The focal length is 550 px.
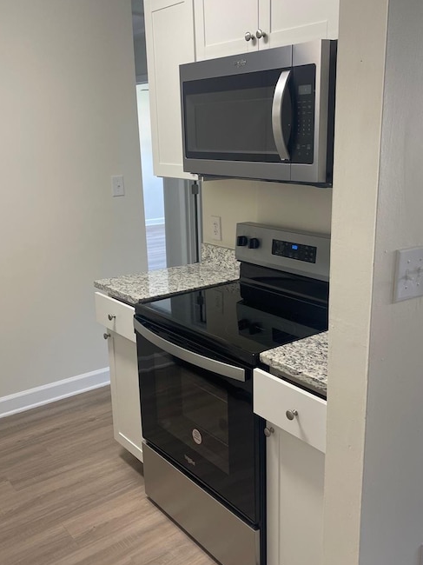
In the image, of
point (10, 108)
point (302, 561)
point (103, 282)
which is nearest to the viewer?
point (302, 561)

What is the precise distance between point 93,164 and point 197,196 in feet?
5.62

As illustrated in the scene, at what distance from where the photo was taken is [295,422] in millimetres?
1516

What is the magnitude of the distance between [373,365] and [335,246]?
28 cm

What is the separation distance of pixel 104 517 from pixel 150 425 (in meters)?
0.45

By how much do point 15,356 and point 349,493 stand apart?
94.5 inches

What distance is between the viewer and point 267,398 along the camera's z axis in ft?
5.26

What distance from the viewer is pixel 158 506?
2.38 meters

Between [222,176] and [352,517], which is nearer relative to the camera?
[352,517]

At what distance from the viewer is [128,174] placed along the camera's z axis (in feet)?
11.4

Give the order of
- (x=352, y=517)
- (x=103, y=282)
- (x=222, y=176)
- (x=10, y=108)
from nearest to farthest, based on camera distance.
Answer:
(x=352, y=517) < (x=222, y=176) < (x=103, y=282) < (x=10, y=108)

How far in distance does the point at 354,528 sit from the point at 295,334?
638 millimetres

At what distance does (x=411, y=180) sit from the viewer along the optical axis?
1.17 metres

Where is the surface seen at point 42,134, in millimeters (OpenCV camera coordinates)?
(-942, -824, 3109)

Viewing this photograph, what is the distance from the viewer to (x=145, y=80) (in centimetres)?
536

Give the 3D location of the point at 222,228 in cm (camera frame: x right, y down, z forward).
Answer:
(6, -27, 272)

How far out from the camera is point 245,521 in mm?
1818

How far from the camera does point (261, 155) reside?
1.86 m

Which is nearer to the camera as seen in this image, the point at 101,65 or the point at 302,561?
the point at 302,561

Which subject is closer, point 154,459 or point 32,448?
point 154,459

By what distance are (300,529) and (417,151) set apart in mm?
1152

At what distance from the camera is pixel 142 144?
689cm

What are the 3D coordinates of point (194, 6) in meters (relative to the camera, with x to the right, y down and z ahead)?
(-0.07, -1.08, 2.17)
